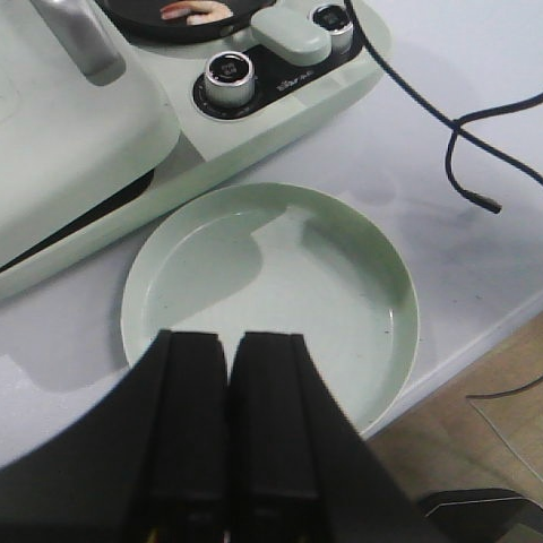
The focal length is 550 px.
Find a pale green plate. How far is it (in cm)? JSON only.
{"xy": [255, 257], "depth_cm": 37.8}
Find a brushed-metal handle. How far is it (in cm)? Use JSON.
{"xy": [70, 19], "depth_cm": 28.7}
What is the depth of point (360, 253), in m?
0.374
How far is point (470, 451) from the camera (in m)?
1.043
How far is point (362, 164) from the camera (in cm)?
42.1
